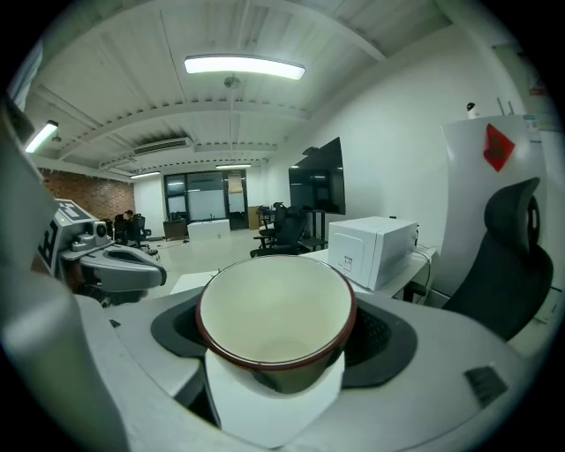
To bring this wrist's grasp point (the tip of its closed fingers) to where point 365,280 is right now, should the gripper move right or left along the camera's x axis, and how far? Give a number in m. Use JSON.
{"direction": "right", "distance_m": 0.359}

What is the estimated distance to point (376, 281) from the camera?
0.41 m

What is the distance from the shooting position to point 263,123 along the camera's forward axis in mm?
2461

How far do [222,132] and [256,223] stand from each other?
3419 mm

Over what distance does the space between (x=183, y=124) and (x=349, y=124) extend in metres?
3.01

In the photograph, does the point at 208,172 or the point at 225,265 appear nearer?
the point at 225,265

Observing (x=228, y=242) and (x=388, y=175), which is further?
(x=228, y=242)

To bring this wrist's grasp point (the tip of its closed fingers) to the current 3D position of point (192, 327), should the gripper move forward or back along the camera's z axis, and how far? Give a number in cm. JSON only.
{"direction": "back", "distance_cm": 4.6}

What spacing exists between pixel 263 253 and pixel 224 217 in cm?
394.9

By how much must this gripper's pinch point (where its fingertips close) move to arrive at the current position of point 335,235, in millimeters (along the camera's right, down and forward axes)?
(280, 2, 508)

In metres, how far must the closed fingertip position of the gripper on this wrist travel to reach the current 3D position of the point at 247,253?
3.09

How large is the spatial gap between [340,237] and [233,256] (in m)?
2.76

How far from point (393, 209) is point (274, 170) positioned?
3659mm

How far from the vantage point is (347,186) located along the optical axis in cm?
158.3

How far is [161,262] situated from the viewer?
8.290 feet

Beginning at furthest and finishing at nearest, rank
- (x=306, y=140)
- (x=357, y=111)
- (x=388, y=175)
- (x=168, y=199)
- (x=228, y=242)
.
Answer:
(x=168, y=199) > (x=228, y=242) > (x=306, y=140) > (x=357, y=111) > (x=388, y=175)

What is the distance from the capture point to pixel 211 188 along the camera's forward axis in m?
4.80

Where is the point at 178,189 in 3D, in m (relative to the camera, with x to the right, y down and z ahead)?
(-3.954, -1.370, 4.497)

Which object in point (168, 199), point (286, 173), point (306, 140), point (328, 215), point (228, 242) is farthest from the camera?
point (168, 199)

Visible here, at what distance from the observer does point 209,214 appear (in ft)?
16.18

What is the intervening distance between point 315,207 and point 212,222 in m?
3.88

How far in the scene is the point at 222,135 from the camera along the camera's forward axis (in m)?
2.80

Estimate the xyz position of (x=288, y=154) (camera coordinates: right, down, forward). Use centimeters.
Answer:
(24.5, -172.2, 311.0)

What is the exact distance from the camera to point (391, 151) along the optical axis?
0.95 metres

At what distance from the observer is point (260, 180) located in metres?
5.08

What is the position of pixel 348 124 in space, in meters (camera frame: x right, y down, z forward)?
(0.889, -1.260, 1.354)

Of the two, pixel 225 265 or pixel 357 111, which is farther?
pixel 225 265
